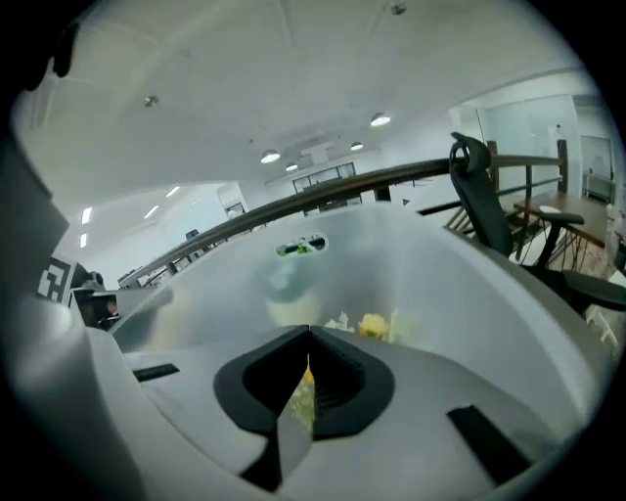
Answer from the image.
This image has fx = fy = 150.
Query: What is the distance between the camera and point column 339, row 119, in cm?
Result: 392.3
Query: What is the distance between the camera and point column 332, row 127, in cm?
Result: 433.7
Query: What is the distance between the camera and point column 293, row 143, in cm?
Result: 478.1
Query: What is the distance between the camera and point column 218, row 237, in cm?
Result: 65.6
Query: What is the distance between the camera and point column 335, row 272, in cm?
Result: 20.9
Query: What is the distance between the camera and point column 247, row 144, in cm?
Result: 379.5
